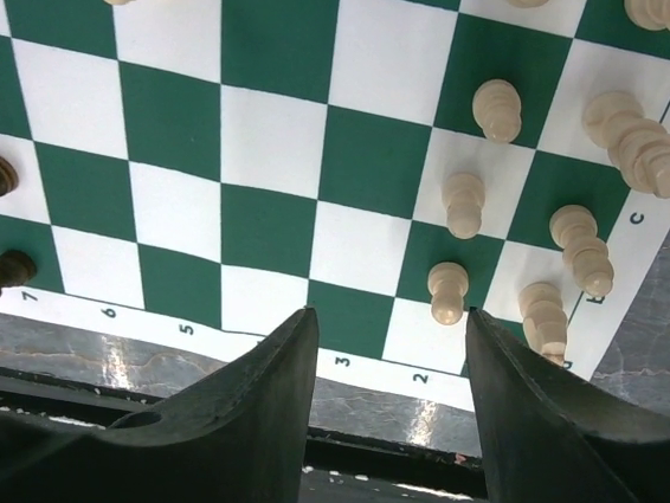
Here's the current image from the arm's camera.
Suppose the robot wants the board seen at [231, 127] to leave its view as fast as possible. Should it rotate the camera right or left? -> right
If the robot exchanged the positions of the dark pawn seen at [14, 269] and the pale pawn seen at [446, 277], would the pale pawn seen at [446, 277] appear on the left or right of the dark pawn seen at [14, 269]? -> left
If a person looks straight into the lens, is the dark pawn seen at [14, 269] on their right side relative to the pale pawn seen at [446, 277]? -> yes
